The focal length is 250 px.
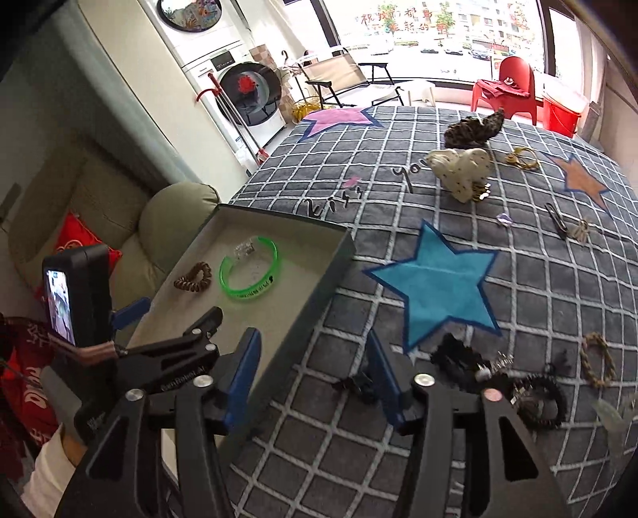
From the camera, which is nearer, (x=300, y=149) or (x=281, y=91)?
(x=300, y=149)

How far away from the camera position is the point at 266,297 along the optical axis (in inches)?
9.84

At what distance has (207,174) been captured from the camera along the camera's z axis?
1.005m

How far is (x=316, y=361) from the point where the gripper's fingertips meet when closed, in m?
0.081

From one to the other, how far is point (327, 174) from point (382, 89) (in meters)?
1.406

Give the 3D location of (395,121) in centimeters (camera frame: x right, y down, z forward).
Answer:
(15.5, -27.9, 37.2)

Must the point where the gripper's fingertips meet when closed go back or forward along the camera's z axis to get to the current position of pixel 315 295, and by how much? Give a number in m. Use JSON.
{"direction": "forward", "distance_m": 0.073}

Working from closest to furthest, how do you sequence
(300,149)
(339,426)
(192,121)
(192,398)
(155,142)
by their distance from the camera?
(192,398) → (339,426) → (300,149) → (155,142) → (192,121)

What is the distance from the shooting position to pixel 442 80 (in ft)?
4.078

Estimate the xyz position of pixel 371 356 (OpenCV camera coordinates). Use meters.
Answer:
(0.027, 0.038, 0.103)

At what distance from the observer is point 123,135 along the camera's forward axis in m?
0.591

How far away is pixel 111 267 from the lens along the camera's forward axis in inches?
25.49

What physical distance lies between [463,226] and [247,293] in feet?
0.783

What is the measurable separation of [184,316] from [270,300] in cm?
12.5

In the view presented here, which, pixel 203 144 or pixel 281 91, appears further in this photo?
pixel 281 91

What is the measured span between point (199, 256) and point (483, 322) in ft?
1.126

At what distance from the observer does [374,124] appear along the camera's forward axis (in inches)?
15.18

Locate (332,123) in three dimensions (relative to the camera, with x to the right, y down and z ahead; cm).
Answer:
(4.2, -30.6, 43.5)

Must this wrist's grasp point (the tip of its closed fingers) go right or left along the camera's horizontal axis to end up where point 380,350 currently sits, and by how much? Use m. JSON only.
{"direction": "right", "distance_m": 0.027}

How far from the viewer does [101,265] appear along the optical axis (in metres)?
0.105

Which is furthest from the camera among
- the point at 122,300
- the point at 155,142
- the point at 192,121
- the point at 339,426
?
the point at 192,121

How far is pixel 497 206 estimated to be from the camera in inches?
8.41

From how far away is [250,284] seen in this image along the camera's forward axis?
26.6 centimetres

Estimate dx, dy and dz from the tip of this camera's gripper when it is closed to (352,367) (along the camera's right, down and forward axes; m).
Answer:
(0.032, 0.041, 0.058)

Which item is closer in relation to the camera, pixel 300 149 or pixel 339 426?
pixel 339 426

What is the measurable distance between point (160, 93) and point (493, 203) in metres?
1.160

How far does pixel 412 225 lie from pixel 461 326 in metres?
0.116
